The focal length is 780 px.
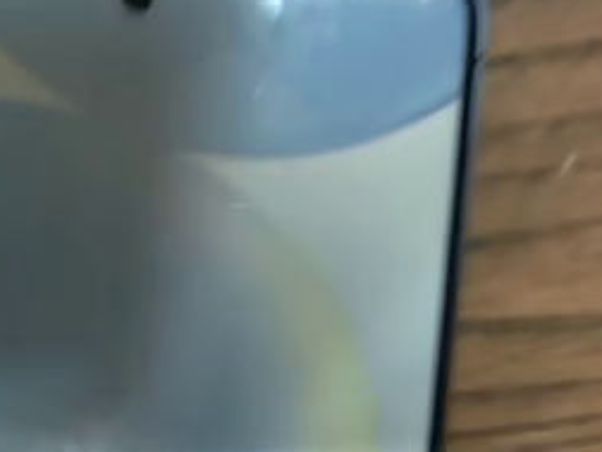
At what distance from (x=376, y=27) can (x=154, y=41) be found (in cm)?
2.4

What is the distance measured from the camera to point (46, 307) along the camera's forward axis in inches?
3.37

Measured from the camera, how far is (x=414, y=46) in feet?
0.292

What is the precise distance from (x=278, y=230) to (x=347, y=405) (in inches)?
0.96

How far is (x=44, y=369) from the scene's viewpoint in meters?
0.087

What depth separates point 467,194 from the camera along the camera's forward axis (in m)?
0.105

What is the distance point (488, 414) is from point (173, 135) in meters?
0.061

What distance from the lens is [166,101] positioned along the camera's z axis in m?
0.084

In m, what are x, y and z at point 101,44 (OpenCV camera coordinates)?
(-0.021, -0.019, 0.081)

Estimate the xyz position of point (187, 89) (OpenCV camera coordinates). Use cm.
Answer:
(-1.2, -1.5, 8.4)

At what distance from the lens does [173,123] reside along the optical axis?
0.085 m

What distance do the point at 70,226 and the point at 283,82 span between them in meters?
0.028

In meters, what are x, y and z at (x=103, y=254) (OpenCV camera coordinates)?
(-0.022, 0.003, 0.086)

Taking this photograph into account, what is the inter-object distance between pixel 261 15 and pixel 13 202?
1.31 inches

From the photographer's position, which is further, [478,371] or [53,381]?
[478,371]

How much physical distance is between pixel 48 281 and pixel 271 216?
0.026 meters

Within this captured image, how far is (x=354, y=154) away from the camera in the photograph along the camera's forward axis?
9.0 cm

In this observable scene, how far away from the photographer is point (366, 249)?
0.093m

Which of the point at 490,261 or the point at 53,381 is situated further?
the point at 490,261

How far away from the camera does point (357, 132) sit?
0.294 feet
